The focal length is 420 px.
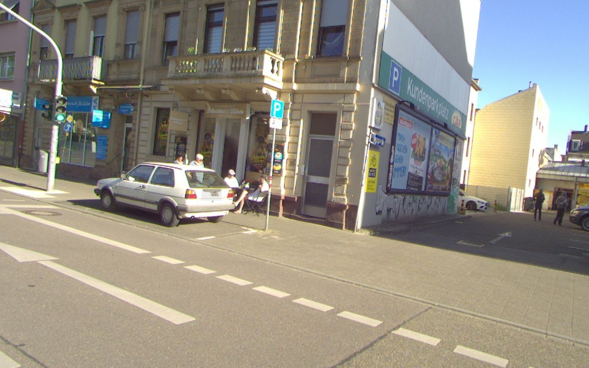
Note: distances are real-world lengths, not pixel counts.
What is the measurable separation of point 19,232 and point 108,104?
12.5 meters

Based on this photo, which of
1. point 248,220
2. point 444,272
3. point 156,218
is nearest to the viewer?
point 444,272

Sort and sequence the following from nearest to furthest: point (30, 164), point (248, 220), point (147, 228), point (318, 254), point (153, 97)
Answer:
point (318, 254), point (147, 228), point (248, 220), point (153, 97), point (30, 164)

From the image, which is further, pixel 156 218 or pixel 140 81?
pixel 140 81

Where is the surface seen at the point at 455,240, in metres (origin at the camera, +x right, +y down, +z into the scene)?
(5.03, 1.68, 12.74)

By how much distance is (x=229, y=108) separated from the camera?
48.0 ft

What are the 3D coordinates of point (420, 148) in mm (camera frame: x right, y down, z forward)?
(4821, -1290, 15651)

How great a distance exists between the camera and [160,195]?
34.0 feet

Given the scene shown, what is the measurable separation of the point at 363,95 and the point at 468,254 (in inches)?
203

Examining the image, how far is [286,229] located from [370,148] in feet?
10.9

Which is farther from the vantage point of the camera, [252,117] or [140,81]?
[140,81]

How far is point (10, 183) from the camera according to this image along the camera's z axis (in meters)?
16.4

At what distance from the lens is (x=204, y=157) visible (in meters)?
16.1

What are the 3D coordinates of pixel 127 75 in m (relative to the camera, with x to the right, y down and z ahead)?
(-7.00, -4.45, 18.53)

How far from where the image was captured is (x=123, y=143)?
1953 cm

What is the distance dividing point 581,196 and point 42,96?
168 feet

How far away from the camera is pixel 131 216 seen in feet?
37.0

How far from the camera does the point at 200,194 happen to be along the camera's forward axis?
33.2 ft

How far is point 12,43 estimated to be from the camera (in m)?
24.5

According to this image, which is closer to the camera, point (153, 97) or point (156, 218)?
point (156, 218)

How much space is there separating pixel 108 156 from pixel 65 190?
12.3 ft

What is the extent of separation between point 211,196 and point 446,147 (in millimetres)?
12140

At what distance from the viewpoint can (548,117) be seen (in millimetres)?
50049
